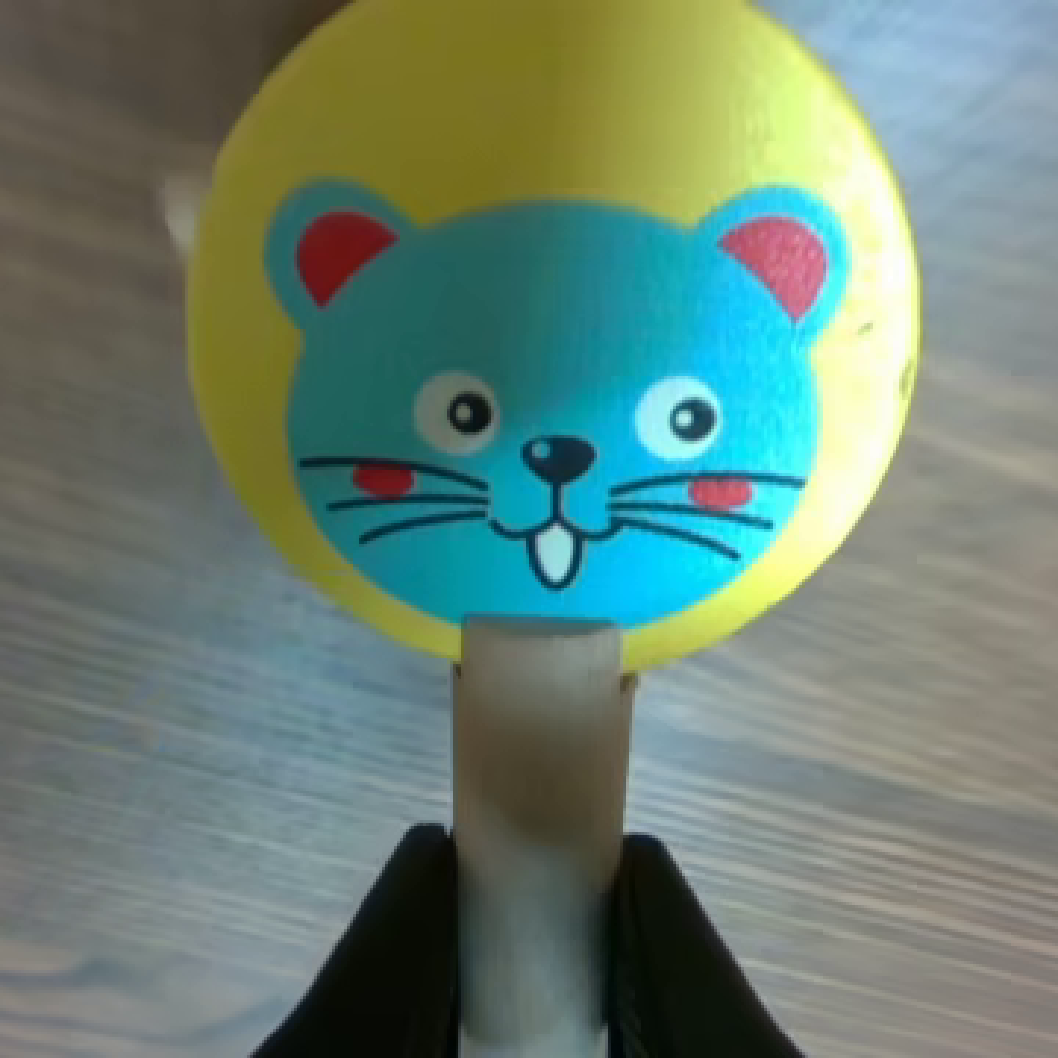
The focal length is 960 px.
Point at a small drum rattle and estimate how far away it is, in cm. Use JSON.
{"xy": [556, 280], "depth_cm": 6.0}
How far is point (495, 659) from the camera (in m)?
0.071
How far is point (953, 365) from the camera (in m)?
0.136
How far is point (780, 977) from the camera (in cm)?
19.3
